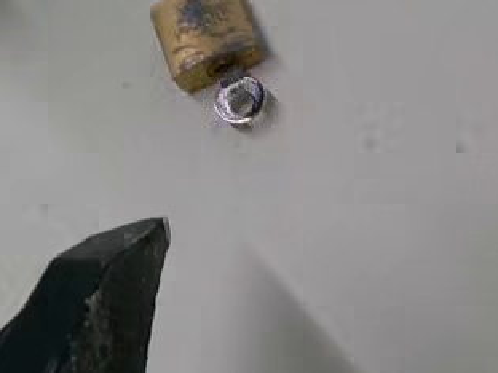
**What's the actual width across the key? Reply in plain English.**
It's about 12 mm across.

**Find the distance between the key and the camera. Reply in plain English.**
About 160 mm from the camera.

